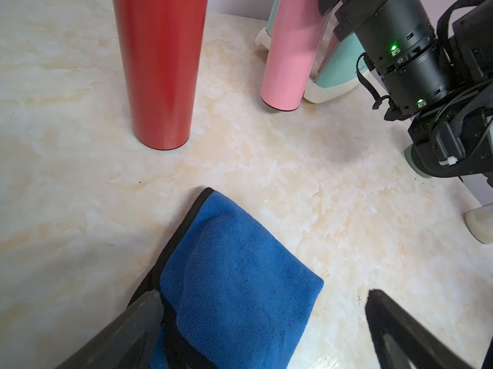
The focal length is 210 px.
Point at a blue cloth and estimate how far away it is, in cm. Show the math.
Pixel: (238, 288)
Edge pixels: (178, 243), (295, 347)
Apparent size = sqrt((295 - 178)**2 + (347 - 243)**2) = 157 px
Actual size ~ 13.3 cm
Depth = focal length * actual size / apparent size = 210 * 13.3 / 157 = 17.8 cm
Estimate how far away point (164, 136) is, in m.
0.238
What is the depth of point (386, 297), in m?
0.082
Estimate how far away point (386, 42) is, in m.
0.215
